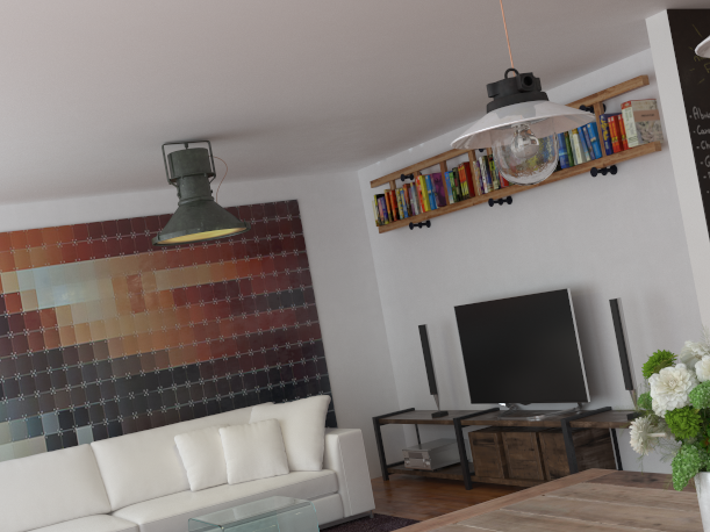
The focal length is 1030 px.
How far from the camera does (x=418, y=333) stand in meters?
8.10

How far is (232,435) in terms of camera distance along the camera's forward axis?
21.8 feet

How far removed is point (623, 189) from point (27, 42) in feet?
11.8

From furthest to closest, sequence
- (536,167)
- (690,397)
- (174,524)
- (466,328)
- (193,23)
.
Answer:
(466,328)
(174,524)
(193,23)
(536,167)
(690,397)

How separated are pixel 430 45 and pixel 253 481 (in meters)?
3.12

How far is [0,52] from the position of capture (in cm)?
375

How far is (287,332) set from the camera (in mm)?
8083

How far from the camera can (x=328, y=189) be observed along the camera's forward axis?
27.6 ft

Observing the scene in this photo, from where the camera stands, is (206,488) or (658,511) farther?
(206,488)

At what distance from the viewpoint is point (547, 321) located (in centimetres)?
643

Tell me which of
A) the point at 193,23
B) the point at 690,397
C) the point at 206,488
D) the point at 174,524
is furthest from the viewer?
the point at 206,488

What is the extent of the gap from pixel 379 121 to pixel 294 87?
142cm

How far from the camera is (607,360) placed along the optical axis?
629 cm

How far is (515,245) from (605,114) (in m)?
1.36

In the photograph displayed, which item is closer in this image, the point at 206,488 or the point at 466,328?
the point at 206,488

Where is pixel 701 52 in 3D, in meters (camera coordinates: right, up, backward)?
(0.68, 0.42, -2.01)

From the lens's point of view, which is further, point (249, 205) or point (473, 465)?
point (249, 205)

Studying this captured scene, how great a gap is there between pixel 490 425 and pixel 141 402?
8.31ft

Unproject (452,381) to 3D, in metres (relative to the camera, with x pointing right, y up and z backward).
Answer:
(0.74, -0.88, -7.78)

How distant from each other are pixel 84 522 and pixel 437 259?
10.4 feet

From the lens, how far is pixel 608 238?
20.2 feet

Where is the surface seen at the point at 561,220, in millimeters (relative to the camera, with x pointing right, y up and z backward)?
(1305, 289, -6481)

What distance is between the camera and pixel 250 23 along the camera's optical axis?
393 cm
